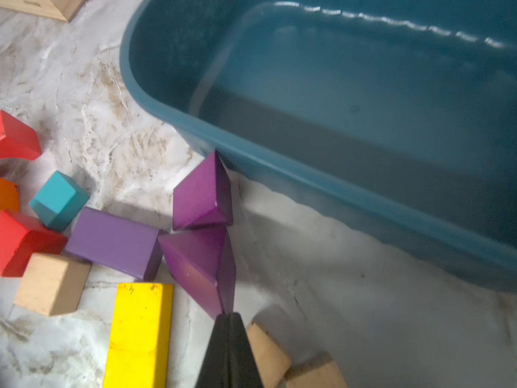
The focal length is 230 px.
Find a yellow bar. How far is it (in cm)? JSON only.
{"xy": [140, 336], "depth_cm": 12.2}
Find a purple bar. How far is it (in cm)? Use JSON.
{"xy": [110, 240], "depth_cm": 14.3}
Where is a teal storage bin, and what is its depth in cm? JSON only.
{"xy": [383, 105], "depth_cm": 14.5}
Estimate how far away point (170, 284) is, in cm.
13.7
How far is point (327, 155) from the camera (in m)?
0.14
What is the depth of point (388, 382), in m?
0.11
